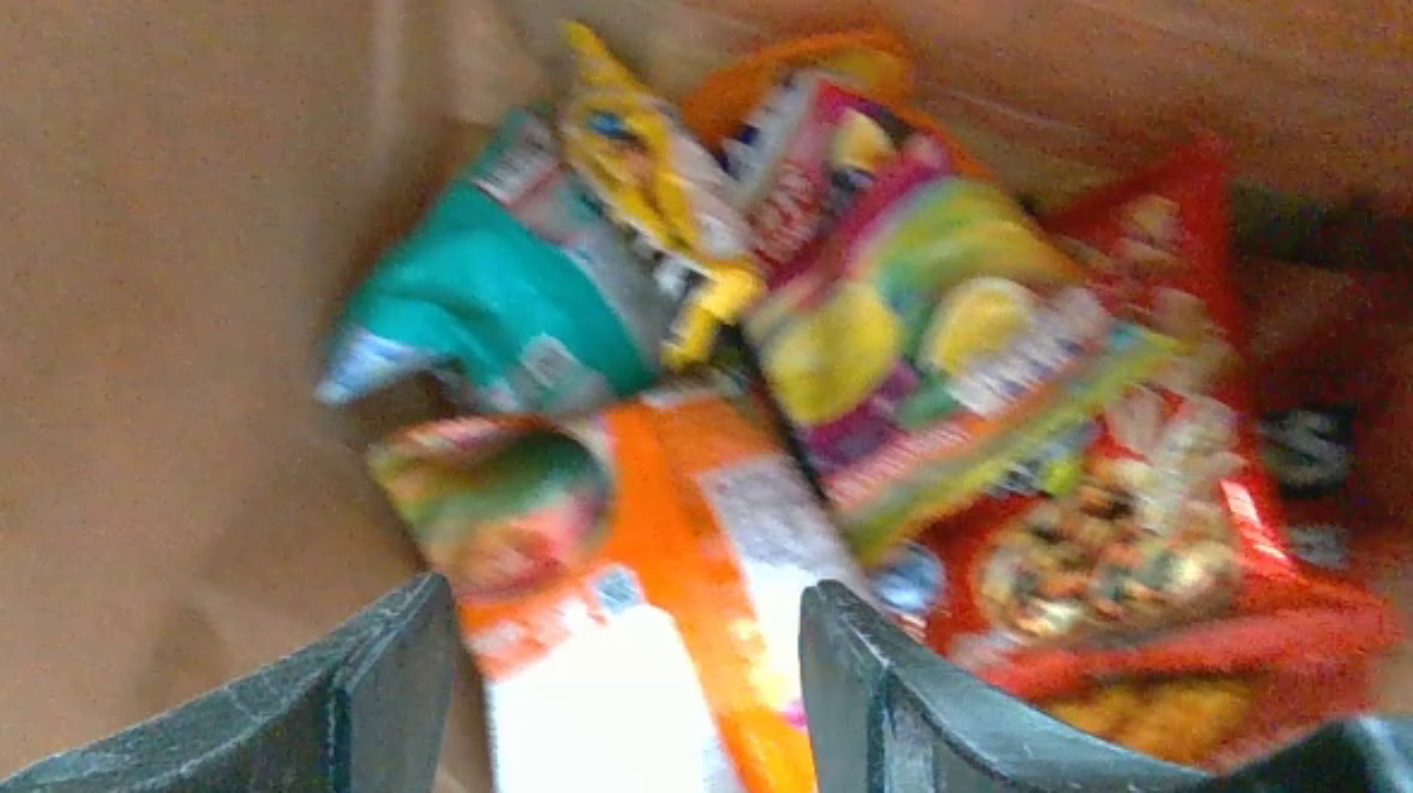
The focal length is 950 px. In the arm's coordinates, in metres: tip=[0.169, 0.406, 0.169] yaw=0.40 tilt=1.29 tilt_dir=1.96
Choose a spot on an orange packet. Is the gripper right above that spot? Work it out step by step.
Orange packet: pixel (669, 710)
Going straight down, the gripper lands at: (632, 709)
Offset right in the picture ≈ 0.010 m
Offset up in the picture ≈ 0.000 m
Picture right, in the arm's axes = (cos(yaw), sin(yaw)) = (cos(0.40), sin(0.40)) = (0.921, 0.389)
Picture up, in the arm's axes = (-sin(yaw), cos(yaw)) = (-0.389, 0.921)
Move = offset right × picture right + offset up × picture up = 0.010 × (0.921, 0.389) + 0.000 × (-0.389, 0.921) = (0.009, 0.004) m
Goal = tip + move = (0.169, 0.406) + (0.009, 0.004) = (0.178, 0.410) m
Length of the move = √(0.009² + 0.004²) = 0.010 m
Lined up (within 0.02 m)? 0.010 < 0.02, so yes
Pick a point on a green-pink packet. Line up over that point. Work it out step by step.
Green-pink packet: pixel (931, 347)
Going straight down, the gripper lands at: (632, 709)
Offset right in the picture ≈ 0.077 m
Offset up in the picture ≈ 0.088 m
Picture right, in the arm's axes = (cos(yaw), sin(yaw)) = (cos(0.40), sin(0.40)) = (0.921, 0.389)
Picture up, in the arm's axes = (-sin(yaw), cos(yaw)) = (-0.389, 0.921)
Move = offset right × picture right + offset up × picture up = 0.077 × (0.921, 0.389) + 0.088 × (-0.389, 0.921) = (0.037, 0.111) m
Goal = tip + move = (0.169, 0.406) + (0.037, 0.111) = (0.206, 0.517) m
Length of the move = √(0.037² + 0.111²) = 0.117 m
Lined up before moving (within 0.02 m)? 0.117 ≥ 0.02, so no
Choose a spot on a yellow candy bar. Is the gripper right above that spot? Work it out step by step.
Yellow candy bar: pixel (645, 179)
Going straight down, the gripper lands at: (632, 709)
Offset right in the picture ≈ 0.001 m
Offset up in the picture ≈ 0.141 m
Picture right, in the arm's axes = (cos(yaw), sin(yaw)) = (cos(0.40), sin(0.40)) = (0.921, 0.389)
Picture up, in the arm's axes = (-sin(yaw), cos(yaw)) = (-0.389, 0.921)
Move = offset right × picture right + offset up × picture up = 0.001 × (0.921, 0.389) + 0.141 × (-0.389, 0.921) = (-0.054, 0.130) m
Goal = tip + move = (0.169, 0.406) + (-0.054, 0.130) = (0.115, 0.536) m
Length of the move = √((-0.054)² + 0.130²) = 0.141 m
Lined up (within 0.02 m)? 0.141 ≥ 0.02, so no
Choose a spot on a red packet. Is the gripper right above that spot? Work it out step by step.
Red packet: pixel (1149, 517)
Going straight down, the gripper lands at: (632, 709)
Offset right in the picture ≈ 0.126 m
Offset up in the picture ≈ 0.040 m
Picture right, in the arm's axes = (cos(yaw), sin(yaw)) = (cos(0.40), sin(0.40)) = (0.921, 0.389)
Picture up, in the arm's axes = (-sin(yaw), cos(yaw)) = (-0.389, 0.921)
Move = offset right × picture right + offset up × picture up = 0.126 × (0.921, 0.389) + 0.040 × (-0.389, 0.921) = (0.100, 0.086) m
Goal = tip + move = (0.169, 0.406) + (0.100, 0.086) = (0.269, 0.492) m
Length of the move = √(0.100² + 0.086²) = 0.132 m
Lined up (within 0.02 m)? 0.132 ≥ 0.02, so no
